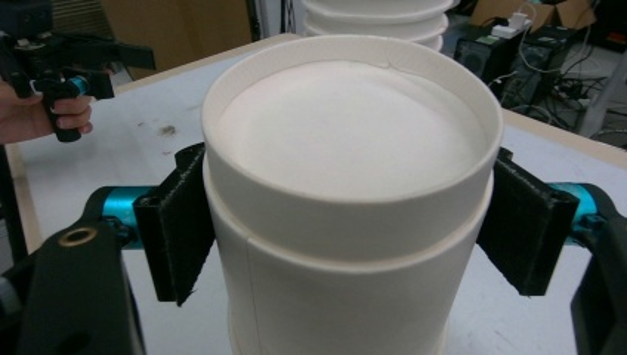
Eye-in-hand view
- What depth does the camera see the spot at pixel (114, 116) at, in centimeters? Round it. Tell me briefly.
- 49 centimetres or so.
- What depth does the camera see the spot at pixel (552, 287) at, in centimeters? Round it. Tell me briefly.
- 25 centimetres or so.
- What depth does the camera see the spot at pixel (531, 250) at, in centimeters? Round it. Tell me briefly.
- 8 centimetres or so.
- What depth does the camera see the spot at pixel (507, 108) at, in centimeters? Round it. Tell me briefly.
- 160 centimetres or so.
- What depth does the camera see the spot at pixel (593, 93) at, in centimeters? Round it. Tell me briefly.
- 162 centimetres or so.
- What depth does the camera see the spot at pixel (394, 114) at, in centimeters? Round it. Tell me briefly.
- 8 centimetres or so.
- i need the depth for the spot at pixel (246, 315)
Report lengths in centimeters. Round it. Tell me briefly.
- I'd estimate 9 centimetres.
